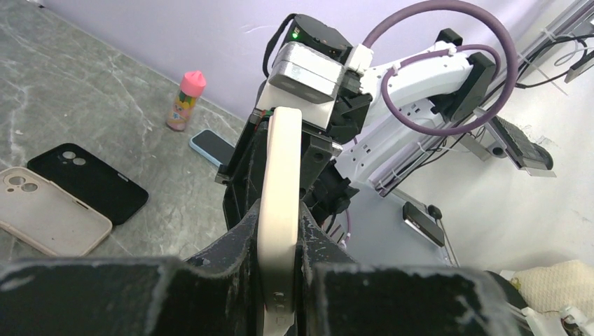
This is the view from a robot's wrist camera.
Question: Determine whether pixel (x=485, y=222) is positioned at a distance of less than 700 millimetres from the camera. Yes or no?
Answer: no

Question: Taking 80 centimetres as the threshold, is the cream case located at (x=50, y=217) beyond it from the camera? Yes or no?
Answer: no

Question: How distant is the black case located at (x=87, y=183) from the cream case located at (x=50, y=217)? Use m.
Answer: roughly 0.071 metres

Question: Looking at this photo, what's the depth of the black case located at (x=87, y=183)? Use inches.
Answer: roughly 17.4 inches

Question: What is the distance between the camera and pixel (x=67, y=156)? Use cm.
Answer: roughly 45.4 centimetres

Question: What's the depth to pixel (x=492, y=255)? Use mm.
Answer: roughly 1474 millimetres

